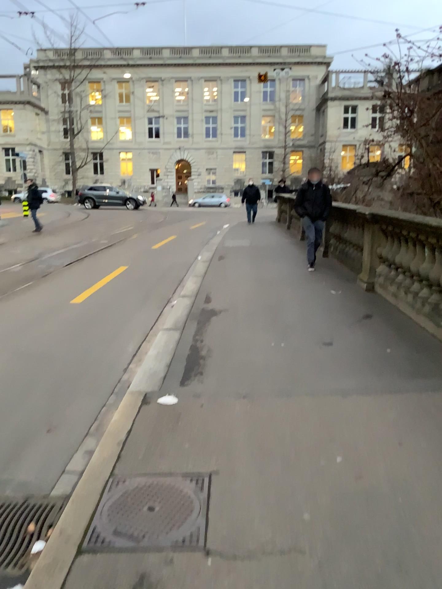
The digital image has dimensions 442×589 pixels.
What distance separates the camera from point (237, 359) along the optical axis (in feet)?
13.8

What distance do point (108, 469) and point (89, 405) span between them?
3.54 ft

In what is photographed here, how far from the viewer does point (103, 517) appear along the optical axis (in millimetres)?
2219

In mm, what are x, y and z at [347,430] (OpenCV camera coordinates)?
(777, 866, 2965)

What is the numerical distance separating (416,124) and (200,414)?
3.16m

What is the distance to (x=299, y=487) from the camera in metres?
2.40

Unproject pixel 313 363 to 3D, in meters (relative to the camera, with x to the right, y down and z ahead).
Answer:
(0.77, 0.63, 4.05)

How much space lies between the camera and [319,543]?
2029mm

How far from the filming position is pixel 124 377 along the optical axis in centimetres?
409

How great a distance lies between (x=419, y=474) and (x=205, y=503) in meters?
1.11

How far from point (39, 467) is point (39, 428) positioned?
1.63 feet

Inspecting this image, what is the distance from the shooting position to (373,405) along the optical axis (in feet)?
10.8

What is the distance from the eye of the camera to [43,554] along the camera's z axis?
2076mm

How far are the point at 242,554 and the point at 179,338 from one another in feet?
9.49

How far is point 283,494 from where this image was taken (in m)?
2.35

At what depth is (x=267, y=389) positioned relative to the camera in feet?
11.8

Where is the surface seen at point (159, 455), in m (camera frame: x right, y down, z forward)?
(-0.34, 0.93, 2.71)
